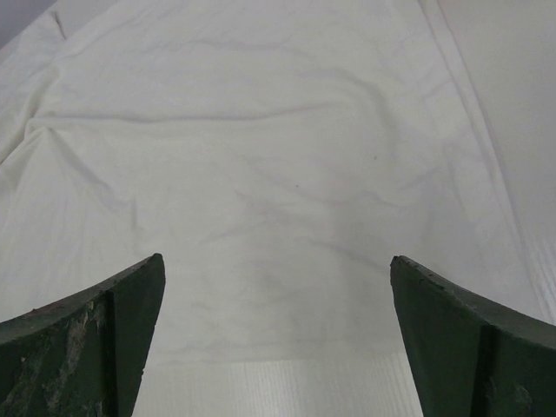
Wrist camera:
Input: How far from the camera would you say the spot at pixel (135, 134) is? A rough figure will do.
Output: Approximately 401 mm.
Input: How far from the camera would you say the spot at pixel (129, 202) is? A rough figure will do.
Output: Approximately 386 mm.
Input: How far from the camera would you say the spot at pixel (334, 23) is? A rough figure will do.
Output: Approximately 305 mm.
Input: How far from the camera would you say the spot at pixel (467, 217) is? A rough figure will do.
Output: Approximately 229 mm.
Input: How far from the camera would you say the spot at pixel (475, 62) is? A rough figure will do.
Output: Approximately 245 mm.
